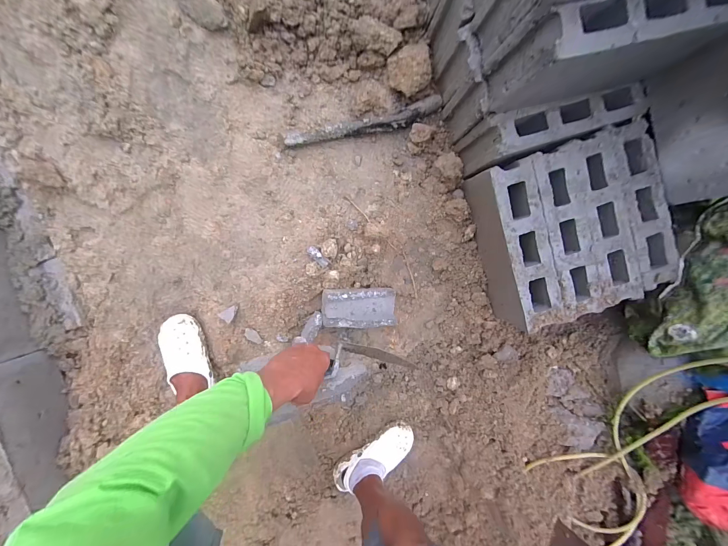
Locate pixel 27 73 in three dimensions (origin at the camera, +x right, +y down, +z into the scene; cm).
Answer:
(-84.1, -49.9, 76.5)

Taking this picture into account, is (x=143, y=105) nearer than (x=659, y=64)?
No

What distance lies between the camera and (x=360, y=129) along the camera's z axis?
0.826 meters

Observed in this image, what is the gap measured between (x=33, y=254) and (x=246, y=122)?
745 millimetres

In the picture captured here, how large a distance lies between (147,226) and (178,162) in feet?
0.604

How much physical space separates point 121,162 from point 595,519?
6.159ft

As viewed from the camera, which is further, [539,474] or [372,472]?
[539,474]

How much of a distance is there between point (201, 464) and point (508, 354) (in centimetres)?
89.2

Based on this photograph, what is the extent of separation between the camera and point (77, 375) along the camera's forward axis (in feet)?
3.020

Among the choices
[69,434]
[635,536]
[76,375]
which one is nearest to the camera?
[69,434]

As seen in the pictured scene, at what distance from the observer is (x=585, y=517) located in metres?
1.106

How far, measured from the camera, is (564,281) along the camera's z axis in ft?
2.404

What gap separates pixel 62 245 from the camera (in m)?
0.821

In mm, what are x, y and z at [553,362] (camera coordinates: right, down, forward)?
(588, 276, 949)

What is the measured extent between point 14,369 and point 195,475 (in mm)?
911

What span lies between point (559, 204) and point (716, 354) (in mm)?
527

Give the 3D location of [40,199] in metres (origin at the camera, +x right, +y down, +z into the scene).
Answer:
(-0.831, -0.189, 0.785)

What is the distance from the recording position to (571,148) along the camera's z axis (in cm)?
71.1

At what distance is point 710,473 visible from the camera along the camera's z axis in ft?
2.713

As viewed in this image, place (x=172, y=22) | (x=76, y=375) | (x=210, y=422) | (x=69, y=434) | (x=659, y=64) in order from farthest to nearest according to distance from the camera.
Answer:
(x=76, y=375)
(x=69, y=434)
(x=172, y=22)
(x=659, y=64)
(x=210, y=422)

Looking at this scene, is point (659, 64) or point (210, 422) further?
point (659, 64)

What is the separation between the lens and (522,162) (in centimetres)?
69.5

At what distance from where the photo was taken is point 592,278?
739mm
